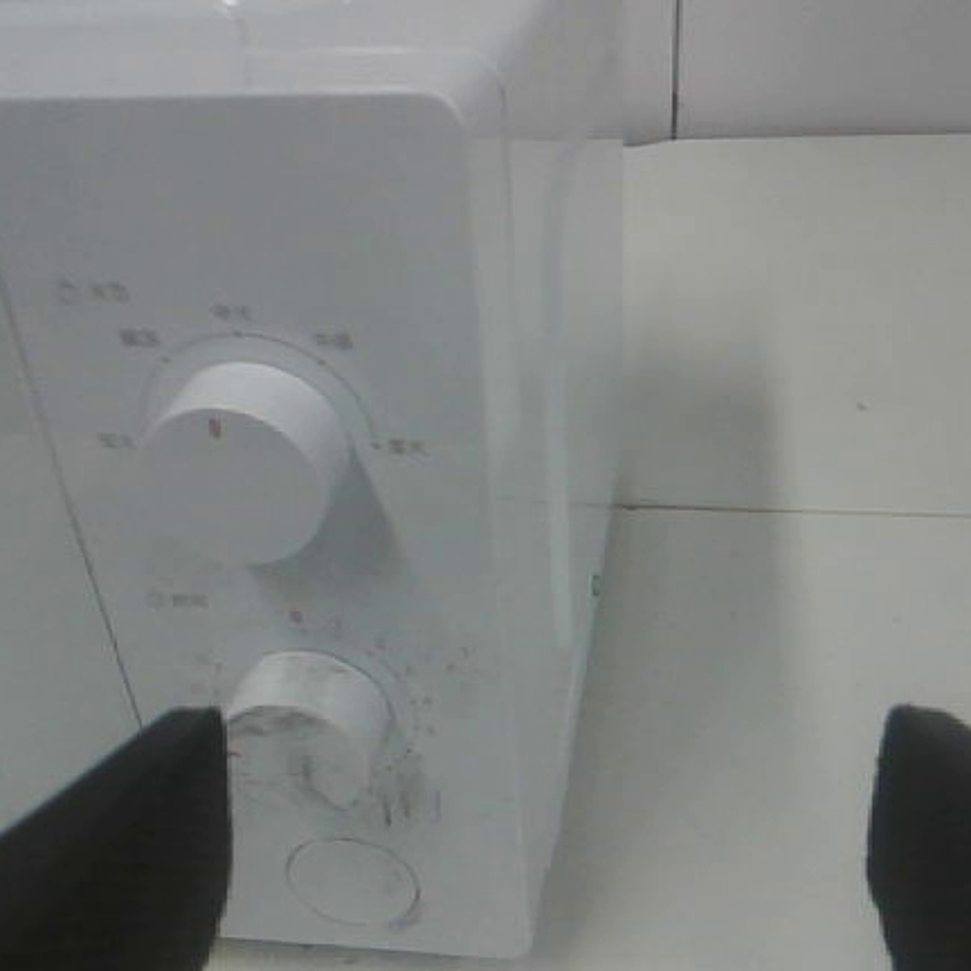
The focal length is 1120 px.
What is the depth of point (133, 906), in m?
0.095
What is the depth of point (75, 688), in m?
0.274
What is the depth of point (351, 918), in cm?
31.0
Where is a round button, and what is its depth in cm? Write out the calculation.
Pixel: (248, 448)
Edges: (194, 546), (291, 376)
Apparent size = √((291 - 194)² + (546 - 376)²) = 196 px
Real size ≈ 3.9 cm
Depth = focal length × real size / apparent size = 1120 × 3.9 / 196 = 22.3 cm
